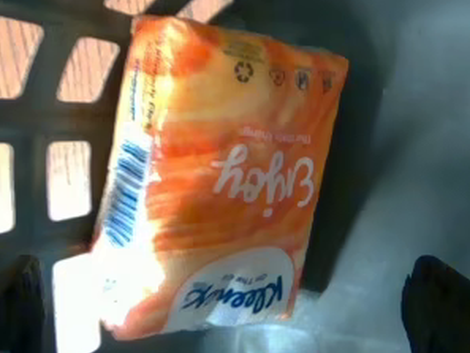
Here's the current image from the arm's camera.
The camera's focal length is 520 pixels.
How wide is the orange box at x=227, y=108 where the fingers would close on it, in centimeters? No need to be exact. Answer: 5 cm
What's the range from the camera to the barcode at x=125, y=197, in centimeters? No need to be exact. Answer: 12 cm
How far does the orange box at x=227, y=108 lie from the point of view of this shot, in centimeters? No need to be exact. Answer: 12 cm
